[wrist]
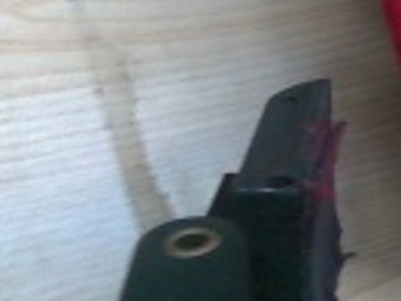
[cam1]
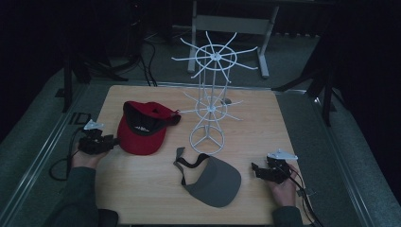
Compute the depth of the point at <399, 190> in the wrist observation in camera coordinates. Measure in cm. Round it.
16 centimeters
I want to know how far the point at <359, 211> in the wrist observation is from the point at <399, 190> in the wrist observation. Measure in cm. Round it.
1 centimeter
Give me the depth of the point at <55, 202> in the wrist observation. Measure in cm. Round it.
17 centimeters
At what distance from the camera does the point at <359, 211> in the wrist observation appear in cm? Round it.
16 centimeters
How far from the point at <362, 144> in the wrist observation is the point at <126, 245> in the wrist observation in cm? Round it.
6 centimeters
